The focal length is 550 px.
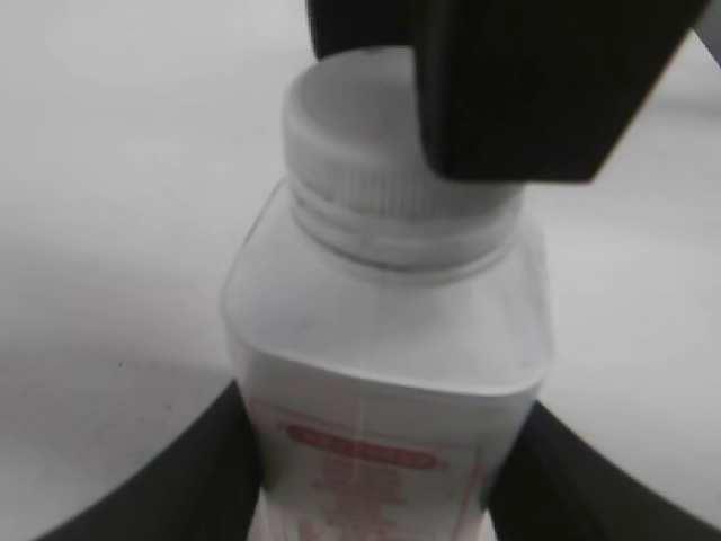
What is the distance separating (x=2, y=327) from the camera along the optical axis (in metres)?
0.189

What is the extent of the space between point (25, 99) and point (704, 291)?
0.344 metres

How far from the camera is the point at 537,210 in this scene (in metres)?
0.262

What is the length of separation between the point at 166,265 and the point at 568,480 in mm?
176

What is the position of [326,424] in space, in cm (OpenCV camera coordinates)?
(-0.5, 2.6, 8.2)

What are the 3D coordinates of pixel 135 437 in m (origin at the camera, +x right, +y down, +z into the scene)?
(-0.066, 0.054, 0.164)

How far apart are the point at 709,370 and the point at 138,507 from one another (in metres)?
0.198

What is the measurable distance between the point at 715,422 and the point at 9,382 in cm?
22.6

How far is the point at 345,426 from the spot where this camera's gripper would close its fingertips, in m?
0.039

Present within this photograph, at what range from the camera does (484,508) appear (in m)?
0.105

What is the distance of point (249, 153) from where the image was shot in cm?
28.0

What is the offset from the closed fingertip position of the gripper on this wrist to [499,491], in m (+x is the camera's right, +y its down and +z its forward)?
(0.024, 0.013, -0.016)

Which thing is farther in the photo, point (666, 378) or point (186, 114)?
point (186, 114)

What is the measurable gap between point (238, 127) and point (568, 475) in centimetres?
25.6

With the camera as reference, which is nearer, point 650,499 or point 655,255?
point 650,499

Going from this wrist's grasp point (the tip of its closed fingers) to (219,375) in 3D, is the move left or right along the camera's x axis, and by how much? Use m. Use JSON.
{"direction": "left", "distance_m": 0.049}

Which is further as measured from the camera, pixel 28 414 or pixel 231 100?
pixel 231 100

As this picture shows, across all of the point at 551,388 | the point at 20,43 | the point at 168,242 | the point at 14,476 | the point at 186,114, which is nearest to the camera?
the point at 14,476

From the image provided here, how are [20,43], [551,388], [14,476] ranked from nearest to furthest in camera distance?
1. [14,476]
2. [551,388]
3. [20,43]

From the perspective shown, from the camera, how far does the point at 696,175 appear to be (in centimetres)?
29.7

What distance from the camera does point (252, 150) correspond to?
282 millimetres

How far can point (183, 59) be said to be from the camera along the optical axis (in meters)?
0.352

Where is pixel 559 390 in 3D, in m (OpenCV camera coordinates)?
(0.067, 0.046, 0.187)

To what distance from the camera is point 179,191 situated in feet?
0.828

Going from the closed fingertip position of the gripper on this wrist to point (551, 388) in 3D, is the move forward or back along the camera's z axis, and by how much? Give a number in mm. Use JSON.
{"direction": "forward", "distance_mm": 67}

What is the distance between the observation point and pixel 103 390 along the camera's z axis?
175 mm
